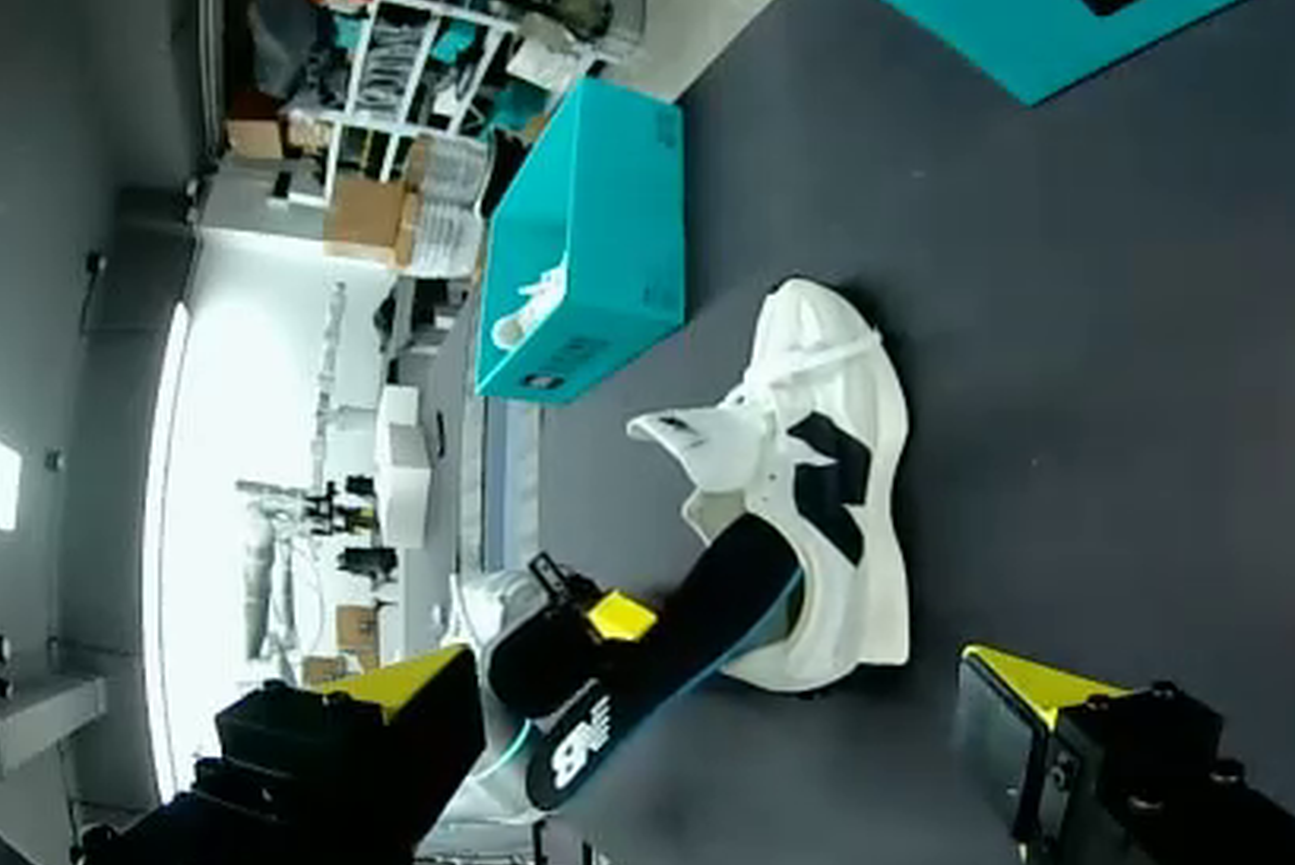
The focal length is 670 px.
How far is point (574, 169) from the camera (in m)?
0.660
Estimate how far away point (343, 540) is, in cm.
384.5
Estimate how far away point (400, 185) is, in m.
2.663
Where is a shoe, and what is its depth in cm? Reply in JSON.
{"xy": [799, 451], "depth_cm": 41.5}
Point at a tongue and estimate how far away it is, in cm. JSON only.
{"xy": [717, 442], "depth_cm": 39.4}
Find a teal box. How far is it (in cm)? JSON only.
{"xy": [596, 198], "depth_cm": 66.6}
